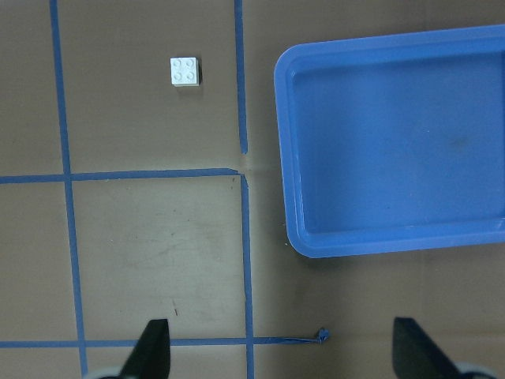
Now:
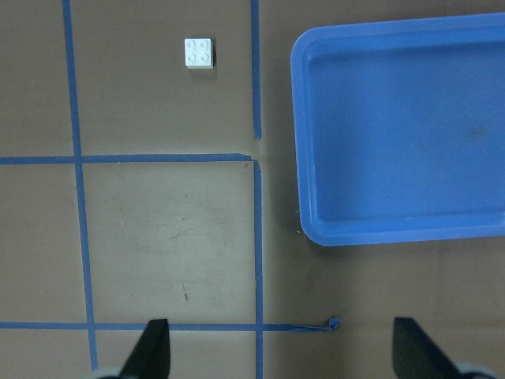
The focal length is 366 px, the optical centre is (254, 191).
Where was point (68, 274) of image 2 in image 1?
[58, 291]
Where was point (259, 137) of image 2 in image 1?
[245, 152]
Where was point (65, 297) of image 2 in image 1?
[55, 314]
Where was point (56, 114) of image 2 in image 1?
[45, 133]
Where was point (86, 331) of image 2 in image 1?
[77, 348]
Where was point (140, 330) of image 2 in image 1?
[132, 343]
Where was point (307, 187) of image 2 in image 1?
[293, 200]
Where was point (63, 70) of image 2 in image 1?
[52, 90]
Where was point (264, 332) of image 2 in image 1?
[255, 346]
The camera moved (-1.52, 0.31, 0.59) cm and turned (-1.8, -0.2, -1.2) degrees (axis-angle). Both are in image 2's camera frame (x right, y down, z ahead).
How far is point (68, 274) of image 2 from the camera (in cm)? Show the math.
Match in image 1: (58, 291)
Lens distortion: small
With the camera's turn undone = (58, 291) rotated by (1.8, 0.2, 1.2) degrees = (59, 275)
Shift in x = 59 - 68 = -9 px, too small to triangulate
Depth ≈ 51.1 cm
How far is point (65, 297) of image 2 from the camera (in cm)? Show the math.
Match in image 1: (55, 314)
Lens distortion: small
With the camera's turn undone = (55, 314) rotated by (1.8, 0.2, 1.2) degrees = (56, 297)
Shift in x = 56 - 65 = -9 px, too small to triangulate
Depth ≈ 51.6 cm
